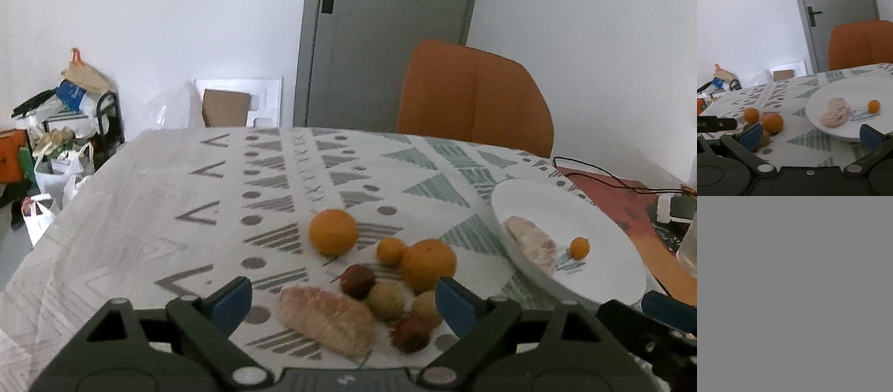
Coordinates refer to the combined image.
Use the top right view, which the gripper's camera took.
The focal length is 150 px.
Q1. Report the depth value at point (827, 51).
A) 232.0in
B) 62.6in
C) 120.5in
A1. B)

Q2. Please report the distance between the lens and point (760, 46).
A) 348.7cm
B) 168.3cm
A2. B)

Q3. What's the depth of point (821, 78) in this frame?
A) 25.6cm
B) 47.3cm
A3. B)

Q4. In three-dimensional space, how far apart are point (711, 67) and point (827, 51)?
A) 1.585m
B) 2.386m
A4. A)

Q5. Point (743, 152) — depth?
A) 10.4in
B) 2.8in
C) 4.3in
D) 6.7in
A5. B)

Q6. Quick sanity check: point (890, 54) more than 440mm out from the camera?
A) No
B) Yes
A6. B)

